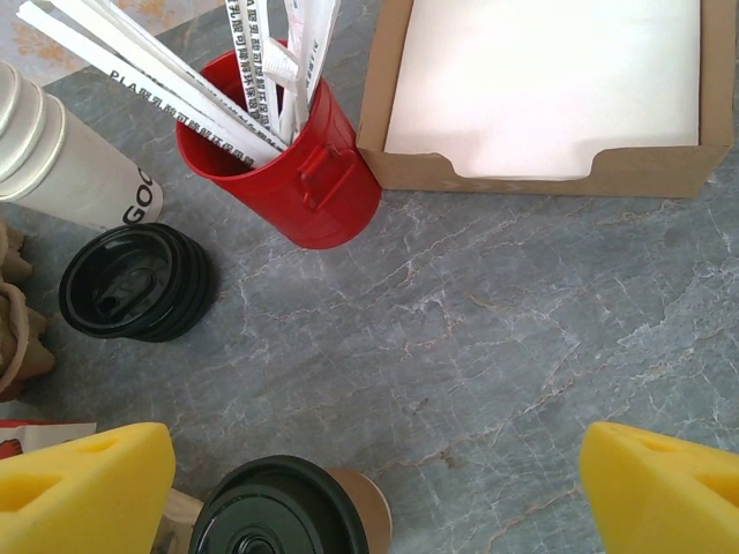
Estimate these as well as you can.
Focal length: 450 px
(1) Which sits closer to the camera, the spot at <310, 341> or the spot at <137, 453>, in this frame? Tell me briefly.
Solution: The spot at <137, 453> is the nearer one.
(2) Depth reading at the spot at <129, 500>? Tell me briefly.
Solution: Its depth is about 3.1 inches.
(3) Depth estimate for the spot at <80, 493>, please. Tell me briefly.
Solution: It's roughly 2.6 inches from the lens.
(4) Find the distance between the spot at <137, 453> and the spot at <80, 493>. Tell me briefly.
Solution: ~0.6 inches
